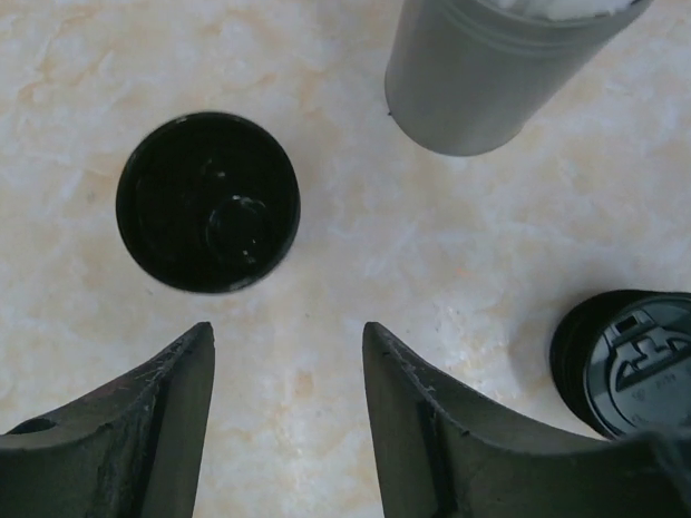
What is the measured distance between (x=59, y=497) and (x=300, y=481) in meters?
0.299

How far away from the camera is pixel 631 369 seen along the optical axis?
0.915 ft

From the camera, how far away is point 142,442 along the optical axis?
0.250 ft

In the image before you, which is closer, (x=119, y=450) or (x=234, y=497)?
(x=119, y=450)

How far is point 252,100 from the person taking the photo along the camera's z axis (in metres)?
0.347

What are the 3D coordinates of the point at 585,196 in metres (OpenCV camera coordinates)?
(0.164, -0.043, 0.346)

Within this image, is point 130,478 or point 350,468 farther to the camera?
point 350,468

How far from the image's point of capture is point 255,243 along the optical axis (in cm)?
32.1

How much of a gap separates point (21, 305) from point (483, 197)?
33.8cm

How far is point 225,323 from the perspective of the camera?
33.0cm

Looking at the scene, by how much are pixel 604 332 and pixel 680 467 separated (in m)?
0.272

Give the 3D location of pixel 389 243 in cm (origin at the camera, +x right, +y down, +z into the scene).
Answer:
(3.0, -1.1, 33.9)

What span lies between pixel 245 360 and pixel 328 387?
60mm

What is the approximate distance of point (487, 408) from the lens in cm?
8.7

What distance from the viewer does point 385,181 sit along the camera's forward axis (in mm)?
344

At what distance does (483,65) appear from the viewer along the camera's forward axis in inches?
9.06

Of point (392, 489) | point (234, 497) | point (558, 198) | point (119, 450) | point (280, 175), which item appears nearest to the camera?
point (119, 450)
